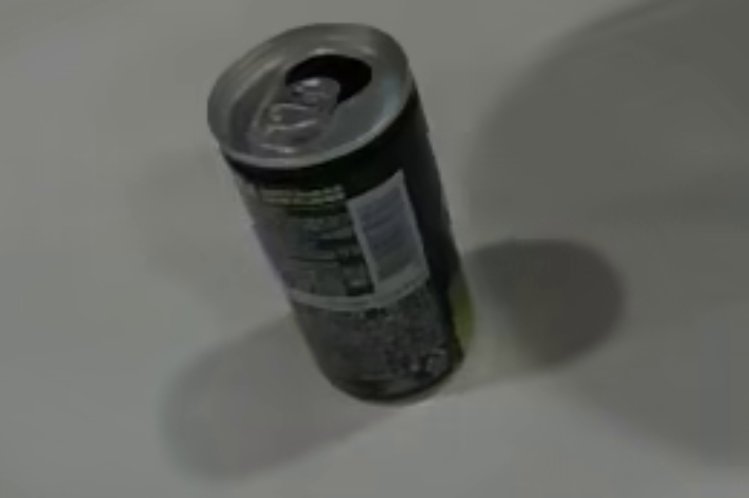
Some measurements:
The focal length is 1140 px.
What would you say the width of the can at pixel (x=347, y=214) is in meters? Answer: Maybe 0.051 metres.
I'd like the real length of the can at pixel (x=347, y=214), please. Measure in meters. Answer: Around 0.113 metres long.
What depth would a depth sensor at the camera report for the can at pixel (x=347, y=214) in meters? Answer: The can at pixel (x=347, y=214) sits about 0.281 metres away.
